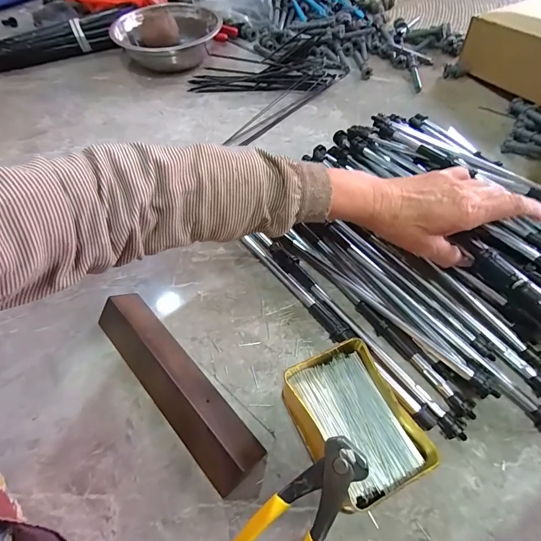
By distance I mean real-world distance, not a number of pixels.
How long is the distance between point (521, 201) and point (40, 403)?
19.12 inches

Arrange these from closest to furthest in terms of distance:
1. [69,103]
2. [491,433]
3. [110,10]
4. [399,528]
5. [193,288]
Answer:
[399,528] < [491,433] < [193,288] < [69,103] < [110,10]

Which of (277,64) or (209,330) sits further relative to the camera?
(277,64)

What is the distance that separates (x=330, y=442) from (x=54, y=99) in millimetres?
716

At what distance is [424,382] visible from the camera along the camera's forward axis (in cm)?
33.2

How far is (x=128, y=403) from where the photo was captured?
331mm

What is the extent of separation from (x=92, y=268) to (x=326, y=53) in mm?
623

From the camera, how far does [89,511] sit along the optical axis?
11.21 inches

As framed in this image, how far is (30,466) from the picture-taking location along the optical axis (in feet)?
1.00

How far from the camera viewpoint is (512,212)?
0.31 meters

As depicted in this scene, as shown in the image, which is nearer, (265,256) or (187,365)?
(187,365)

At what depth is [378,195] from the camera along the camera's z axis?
0.32 m

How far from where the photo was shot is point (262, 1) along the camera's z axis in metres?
0.71

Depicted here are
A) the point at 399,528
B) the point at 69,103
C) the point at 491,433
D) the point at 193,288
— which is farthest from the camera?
the point at 69,103

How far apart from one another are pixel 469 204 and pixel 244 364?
0.26 m

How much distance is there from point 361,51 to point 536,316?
625 mm

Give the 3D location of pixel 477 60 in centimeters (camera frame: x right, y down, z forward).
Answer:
(35.4, -35.9, 59.6)

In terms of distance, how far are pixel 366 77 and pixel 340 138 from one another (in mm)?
236

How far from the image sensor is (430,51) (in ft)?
2.23

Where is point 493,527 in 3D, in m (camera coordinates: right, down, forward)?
(0.172, 0.198, 0.269)

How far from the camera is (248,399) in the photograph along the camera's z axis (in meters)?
0.33

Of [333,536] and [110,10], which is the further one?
[110,10]

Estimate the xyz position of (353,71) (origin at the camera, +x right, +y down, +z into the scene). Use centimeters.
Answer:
(15.7, -37.6, 65.7)
